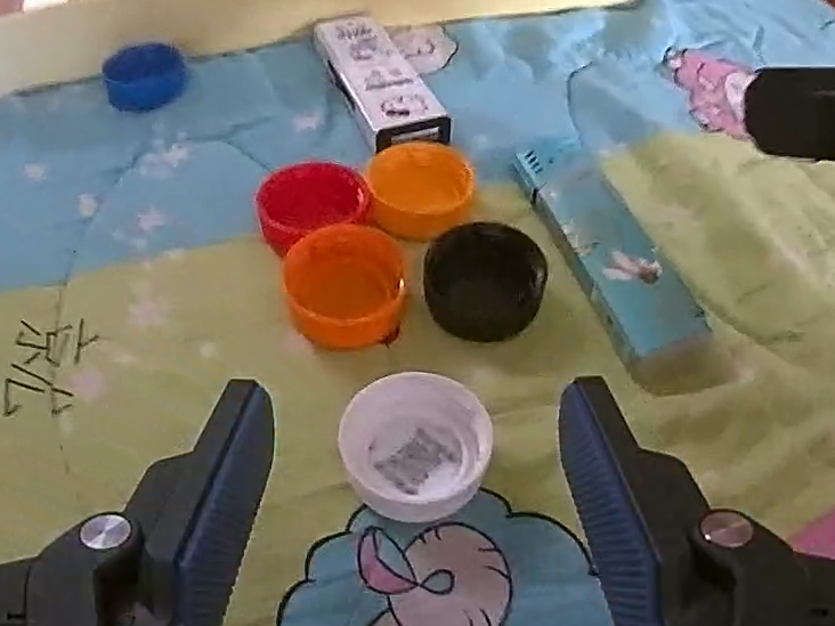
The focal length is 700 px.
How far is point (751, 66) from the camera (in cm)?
27.5
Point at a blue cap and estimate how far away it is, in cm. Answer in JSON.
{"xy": [145, 78], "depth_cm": 24.4}
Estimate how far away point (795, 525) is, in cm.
12.7
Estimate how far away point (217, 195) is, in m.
0.202
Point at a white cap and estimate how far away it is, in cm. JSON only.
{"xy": [412, 432], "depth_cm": 14.1}
